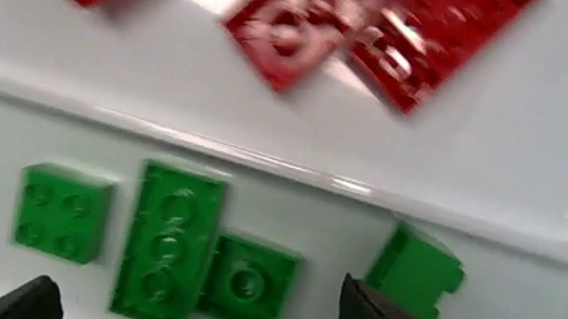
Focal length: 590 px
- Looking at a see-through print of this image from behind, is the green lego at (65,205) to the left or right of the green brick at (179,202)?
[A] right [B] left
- A
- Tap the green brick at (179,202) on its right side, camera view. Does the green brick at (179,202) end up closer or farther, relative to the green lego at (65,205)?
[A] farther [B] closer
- B
